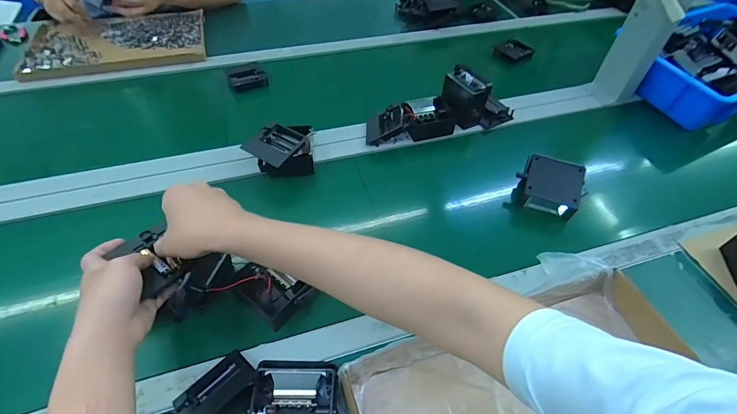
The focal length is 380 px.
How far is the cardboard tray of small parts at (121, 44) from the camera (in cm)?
92.8
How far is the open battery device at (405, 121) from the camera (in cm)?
72.2
